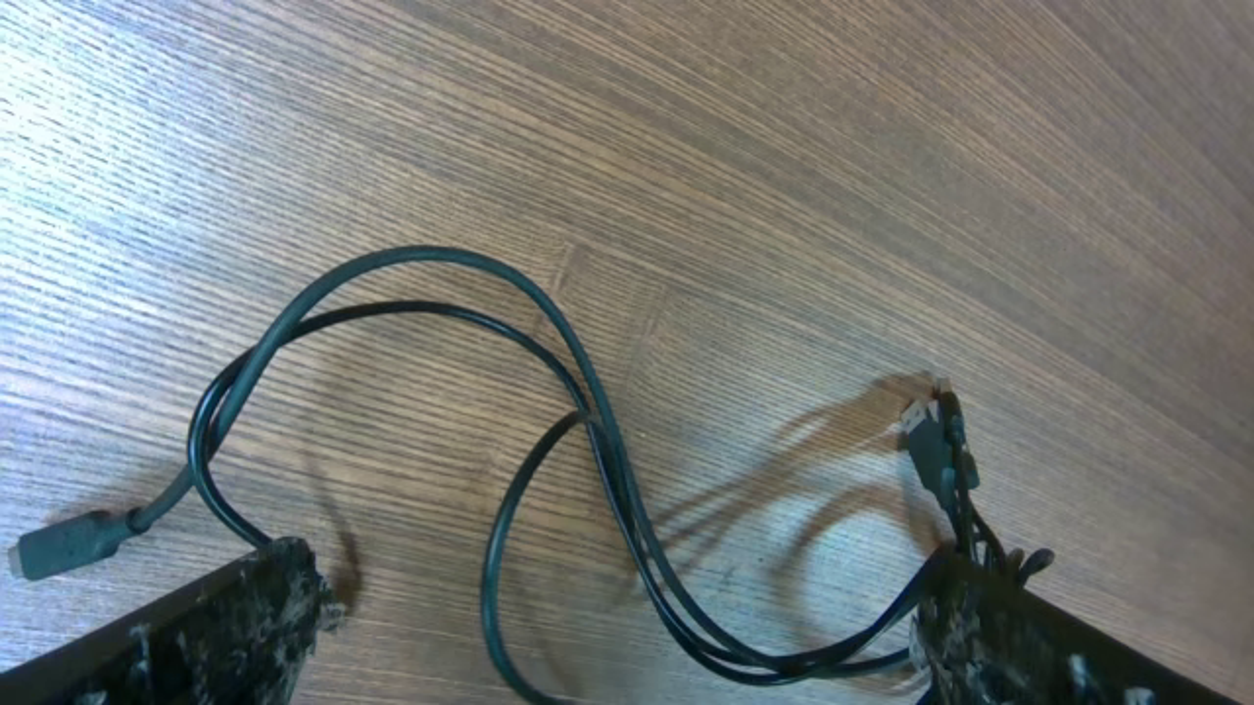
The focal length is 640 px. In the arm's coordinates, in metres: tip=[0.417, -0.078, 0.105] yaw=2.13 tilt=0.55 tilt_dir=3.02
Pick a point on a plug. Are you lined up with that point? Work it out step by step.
Plug: at (63, 547)
Going straight down, the gripper lands at: (492, 444)
Gap right in the picture ≈ -0.110 m
Gap up in the picture ≈ -0.020 m
Picture right, in the arm's axes = (cos(yaw), sin(yaw)) = (cos(2.13), sin(2.13)) = (-0.531, 0.848)
Picture up, in the arm's axes = (-sin(yaw), cos(yaw)) = (-0.848, -0.531)
Move = gap right × picture right + gap up × picture up = -0.110 × (-0.531, 0.848) + (-0.020) × (-0.848, -0.531) = (0.075, -0.083) m
Target = tip + move = (0.417, -0.078) + (0.075, -0.083) = (0.492, -0.161) m
Length of the move = √(0.075² + (-0.083)²) = 0.112 m
Lined up (within 0.02 m)? 0.112 ≥ 0.02, so no
